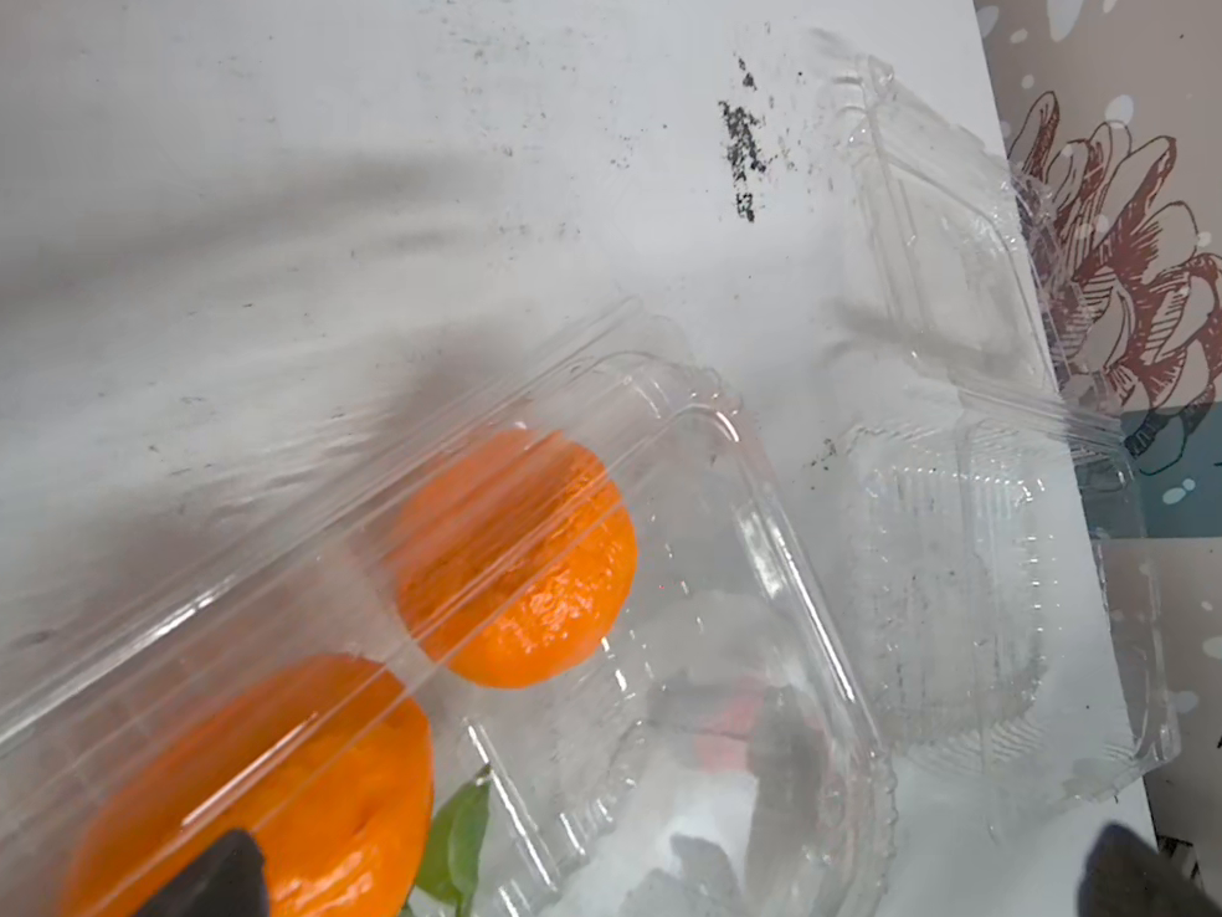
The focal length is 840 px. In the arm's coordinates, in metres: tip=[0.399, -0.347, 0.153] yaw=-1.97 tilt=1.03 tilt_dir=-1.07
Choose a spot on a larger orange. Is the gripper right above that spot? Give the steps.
Larger orange: at (330, 803)
Going straight down, the gripper lands at: (330, 778)
Error right in the picture ≈ 0.001 m
Error up in the picture ≈ -0.004 m
Picture right, in the arm's axes = (cos(yaw), sin(yaw)) = (cos(-1.97), sin(-1.97)) = (-0.389, -0.921)
Picture up, in the arm's axes = (-sin(yaw), cos(yaw)) = (0.921, -0.389)
Move = error right × picture right + error up × picture up = 0.001 × (-0.389, -0.921) + (-0.004) × (0.921, -0.389) = (-0.004, 0.001) m
Target = tip + move = (0.399, -0.347) + (-0.004, 0.001) = (0.395, -0.346) m
Length of the move = √((-0.004)² + 0.001²) = 0.004 m
Lined up (within 0.02 m)? 0.004 < 0.02, so yes
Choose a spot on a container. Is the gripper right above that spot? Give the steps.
Container: at (669, 891)
Going straight down, the gripper lands at: (330, 778)
Error right in the picture ≈ 0.137 m
Error up in the picture ≈ -0.051 m
Picture right, in the arm's axes = (cos(yaw), sin(yaw)) = (cos(-1.97), sin(-1.97)) = (-0.389, -0.921)
Picture up, in the arm's axes = (-sin(yaw), cos(yaw)) = (0.921, -0.389)
Move = error right × picture right + error up × picture up = 0.137 × (-0.389, -0.921) + (-0.051) × (0.921, -0.389) = (-0.100, -0.106) m
Target = tip + move = (0.399, -0.347) + (-0.100, -0.106) = (0.299, -0.453) m
Length of the move = √((-0.100)² + (-0.106)²) = 0.146 m
Lined up (within 0.02 m)? 0.146 ≥ 0.02, so no
